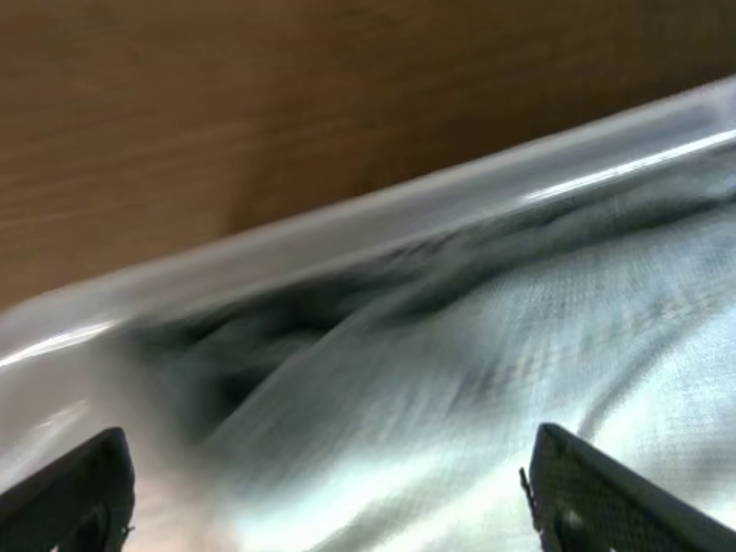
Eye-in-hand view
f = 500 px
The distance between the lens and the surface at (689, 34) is 21.4 centimetres.
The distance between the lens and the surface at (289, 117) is 21.3 centimetres.
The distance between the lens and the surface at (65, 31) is 19.8 centimetres.
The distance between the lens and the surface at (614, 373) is 24.7 centimetres.
